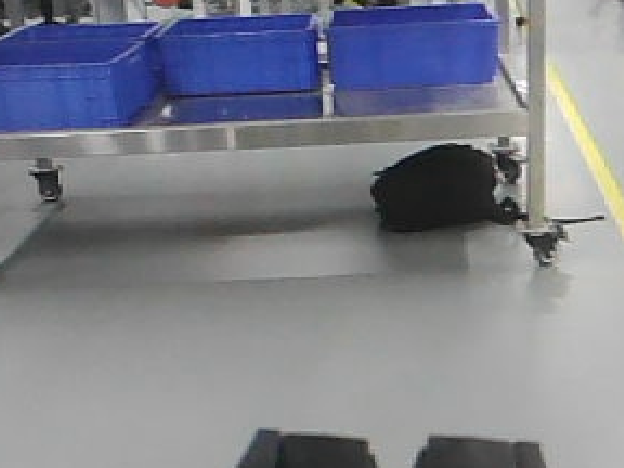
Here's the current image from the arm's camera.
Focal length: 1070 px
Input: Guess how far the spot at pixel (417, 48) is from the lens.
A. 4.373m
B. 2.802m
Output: B. 2.802m
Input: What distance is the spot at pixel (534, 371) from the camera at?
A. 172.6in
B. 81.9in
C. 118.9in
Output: B. 81.9in
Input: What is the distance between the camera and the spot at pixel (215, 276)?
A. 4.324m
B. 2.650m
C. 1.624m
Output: B. 2.650m
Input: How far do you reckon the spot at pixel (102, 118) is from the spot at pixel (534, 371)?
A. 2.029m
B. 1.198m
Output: B. 1.198m
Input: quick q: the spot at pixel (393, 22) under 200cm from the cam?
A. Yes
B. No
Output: B. No
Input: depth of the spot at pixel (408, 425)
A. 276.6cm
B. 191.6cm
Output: B. 191.6cm
